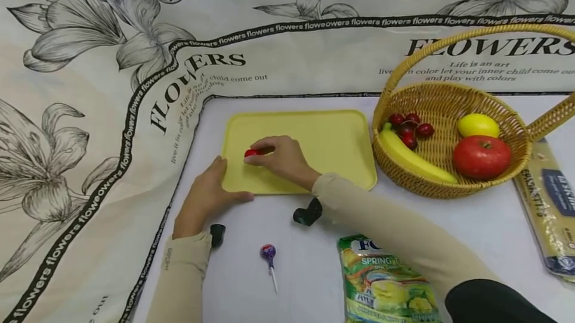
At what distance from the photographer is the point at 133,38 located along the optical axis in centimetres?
39.1

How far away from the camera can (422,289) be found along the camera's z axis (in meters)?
0.422

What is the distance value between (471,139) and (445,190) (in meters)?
0.117

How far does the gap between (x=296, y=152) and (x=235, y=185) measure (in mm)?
155

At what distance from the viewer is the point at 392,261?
17.48 inches

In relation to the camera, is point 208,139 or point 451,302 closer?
point 451,302

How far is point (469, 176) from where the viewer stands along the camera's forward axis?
49.9 cm

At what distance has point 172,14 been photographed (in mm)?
460

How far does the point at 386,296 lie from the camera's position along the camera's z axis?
42.1 centimetres

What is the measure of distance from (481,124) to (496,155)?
101 millimetres

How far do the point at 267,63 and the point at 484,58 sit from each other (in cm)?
43.5

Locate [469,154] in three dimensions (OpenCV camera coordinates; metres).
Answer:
(0.304, -0.013, 0.484)

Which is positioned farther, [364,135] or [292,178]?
[364,135]

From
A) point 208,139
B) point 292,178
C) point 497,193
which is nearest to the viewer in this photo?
point 292,178

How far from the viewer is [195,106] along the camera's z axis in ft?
2.065

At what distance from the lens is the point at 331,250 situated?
0.480 meters

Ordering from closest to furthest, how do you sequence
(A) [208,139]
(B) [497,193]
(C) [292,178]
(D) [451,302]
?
(D) [451,302]
(C) [292,178]
(B) [497,193]
(A) [208,139]

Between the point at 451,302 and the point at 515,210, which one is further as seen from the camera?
the point at 515,210

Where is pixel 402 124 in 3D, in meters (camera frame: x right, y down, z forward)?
(0.229, -0.082, 0.572)

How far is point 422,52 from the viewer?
36.9cm

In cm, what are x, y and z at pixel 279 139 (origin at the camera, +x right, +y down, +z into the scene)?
(-1.5, -4.2, 49.5)

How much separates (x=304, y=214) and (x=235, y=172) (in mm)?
188

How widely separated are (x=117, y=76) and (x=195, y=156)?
24.7cm
